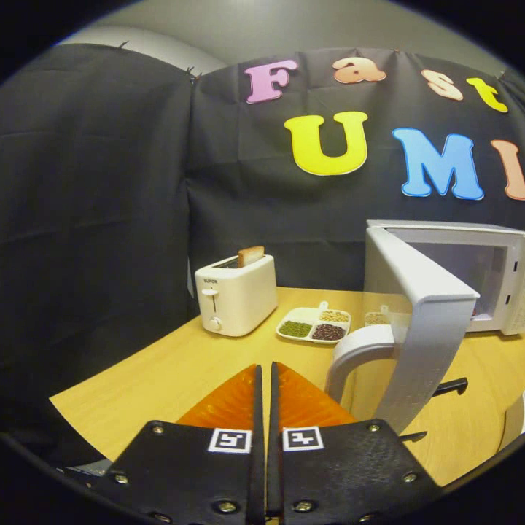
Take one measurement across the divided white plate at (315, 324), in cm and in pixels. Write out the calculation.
Actual size ≈ 15.4 cm
Edge pixels: (283, 317), (351, 325)
Size in the image = √((351 − 283)² + (325 − 317)²) = 68 px
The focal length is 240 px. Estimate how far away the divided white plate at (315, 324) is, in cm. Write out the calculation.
Distance = focal length × actual size / size in the image = 240 × 15.4 / 68 = 54.4 cm
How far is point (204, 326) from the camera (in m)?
0.49
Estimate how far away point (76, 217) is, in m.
0.52
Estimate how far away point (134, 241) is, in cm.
70.0
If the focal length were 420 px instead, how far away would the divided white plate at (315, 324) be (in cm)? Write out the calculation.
Distance = focal length × actual size / size in the image = 420 × 15.4 / 68 = 95.1 cm
